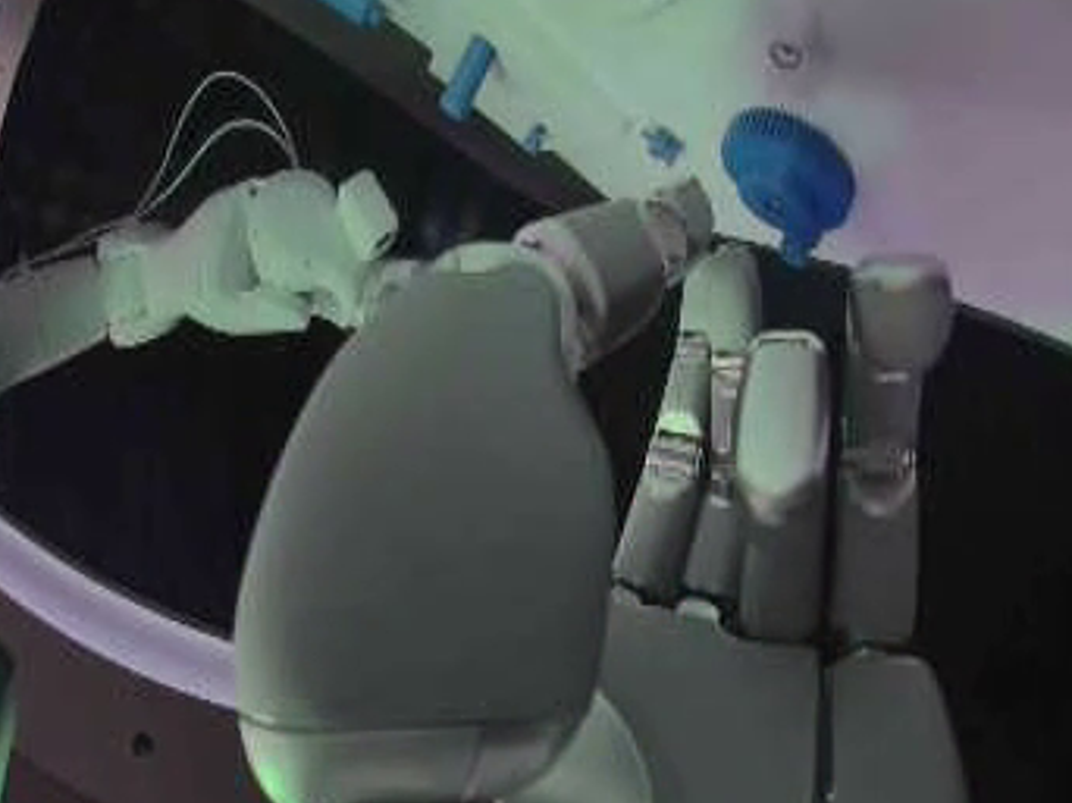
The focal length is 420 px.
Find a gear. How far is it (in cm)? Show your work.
Position in the image: (785, 167)
Edge pixels: (740, 112), (834, 229)
Apparent span = √((834 − 740)² + (229 − 112)²) = 150 px
Physical span ≈ 5.6 cm
Depth = focal length × physical span ÷ apparent span = 420 × 5.6 ÷ 150 = 15.7 cm
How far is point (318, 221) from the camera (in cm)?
28.5
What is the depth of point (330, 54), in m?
0.474
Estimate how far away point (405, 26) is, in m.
0.261
